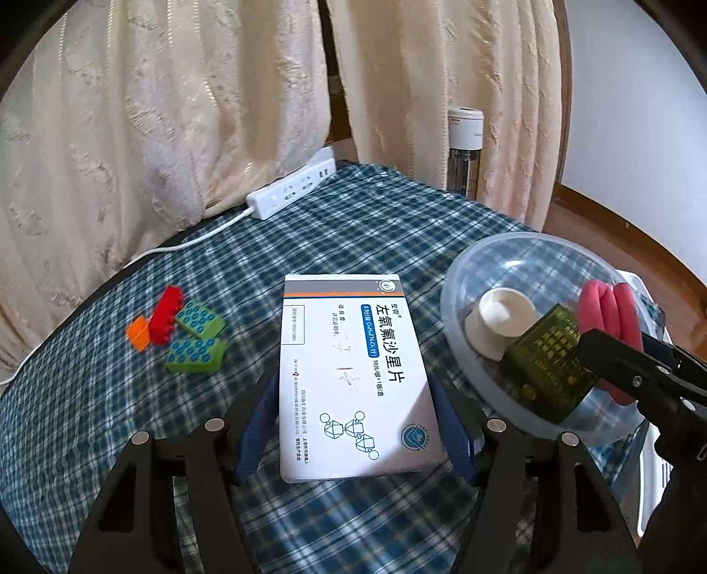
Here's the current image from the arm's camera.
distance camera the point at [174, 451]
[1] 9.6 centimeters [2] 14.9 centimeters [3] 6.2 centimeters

3

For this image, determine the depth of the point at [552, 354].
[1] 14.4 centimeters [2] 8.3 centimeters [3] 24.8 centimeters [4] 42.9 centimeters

1

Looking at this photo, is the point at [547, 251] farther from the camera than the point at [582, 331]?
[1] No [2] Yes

2

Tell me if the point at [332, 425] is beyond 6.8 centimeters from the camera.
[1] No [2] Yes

2

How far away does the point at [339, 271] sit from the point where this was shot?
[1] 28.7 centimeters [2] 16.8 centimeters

1

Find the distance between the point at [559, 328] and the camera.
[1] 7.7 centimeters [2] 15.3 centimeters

2

